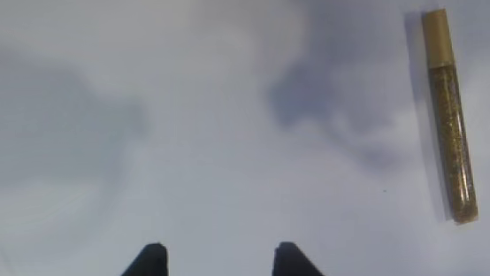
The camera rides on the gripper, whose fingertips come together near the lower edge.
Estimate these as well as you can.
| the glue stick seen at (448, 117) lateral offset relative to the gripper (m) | right by 0.136 |
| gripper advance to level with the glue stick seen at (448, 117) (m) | 0.150 |
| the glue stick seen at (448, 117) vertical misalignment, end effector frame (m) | up by 0.003 |
